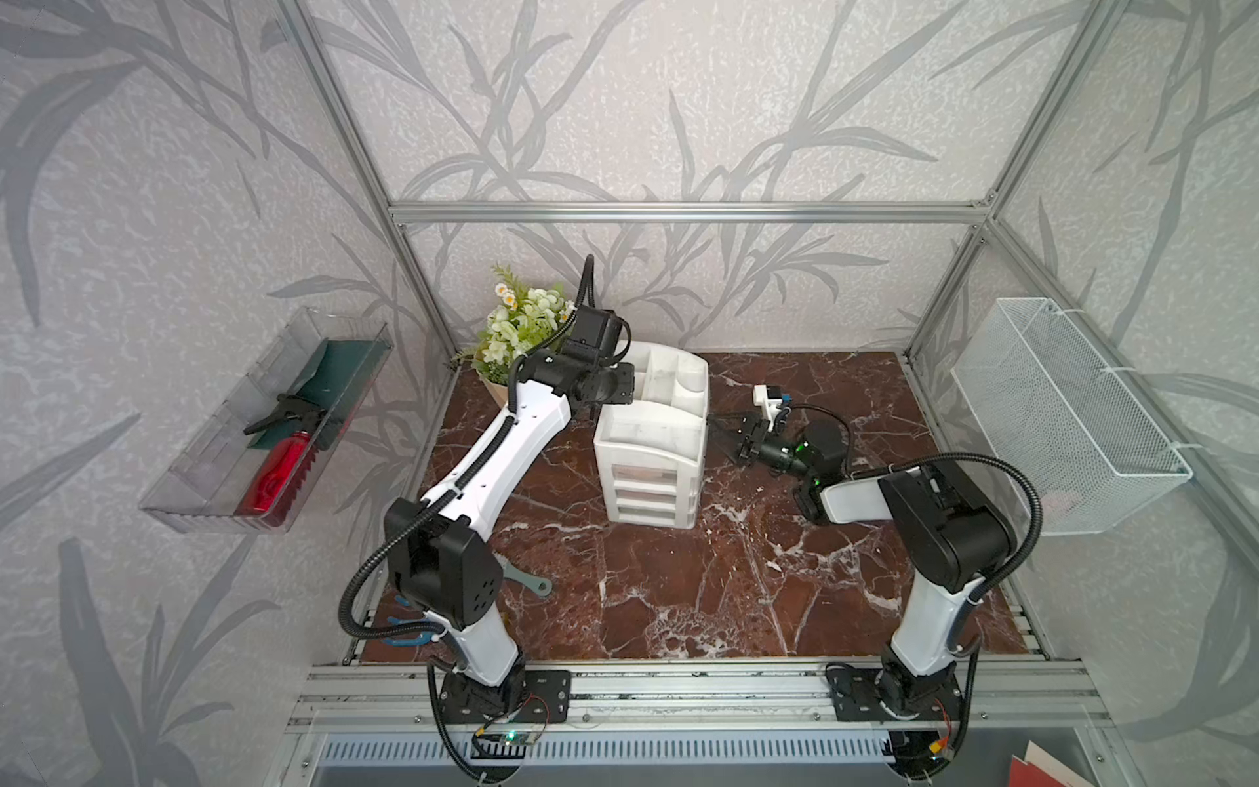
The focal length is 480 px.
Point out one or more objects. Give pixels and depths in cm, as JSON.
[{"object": "green card in tray", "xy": [340, 370], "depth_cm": 77.7}, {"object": "black clamp in tray", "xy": [308, 414], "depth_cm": 66.6}, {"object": "red brush in tray", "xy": [271, 495], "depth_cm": 56.6}, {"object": "white wire mesh basket", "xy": [1093, 441], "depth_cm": 61.8}]
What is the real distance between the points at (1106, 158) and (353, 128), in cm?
121.8
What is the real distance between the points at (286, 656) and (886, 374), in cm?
129.7
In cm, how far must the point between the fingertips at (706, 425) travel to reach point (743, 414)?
8.4
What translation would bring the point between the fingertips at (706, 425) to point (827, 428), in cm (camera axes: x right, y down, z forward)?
17.8, -0.2, -10.7
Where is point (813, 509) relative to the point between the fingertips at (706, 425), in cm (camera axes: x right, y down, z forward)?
15.9, 12.7, -9.9
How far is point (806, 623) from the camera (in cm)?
82.4
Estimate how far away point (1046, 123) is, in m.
0.821
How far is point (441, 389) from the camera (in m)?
1.221
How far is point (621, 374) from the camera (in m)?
0.747
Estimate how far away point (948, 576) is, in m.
0.500
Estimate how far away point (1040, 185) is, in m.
0.864
